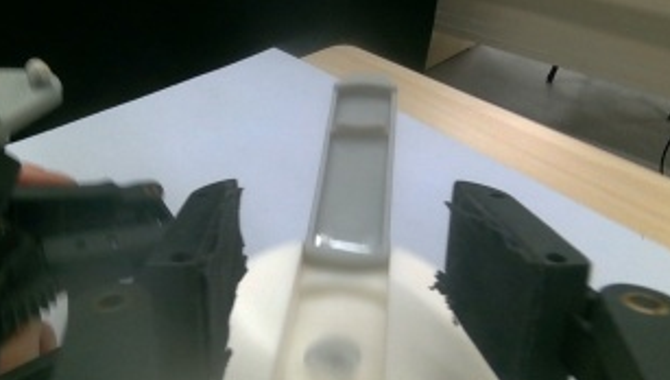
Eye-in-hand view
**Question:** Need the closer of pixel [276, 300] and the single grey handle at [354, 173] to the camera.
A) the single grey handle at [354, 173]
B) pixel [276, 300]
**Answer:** B)

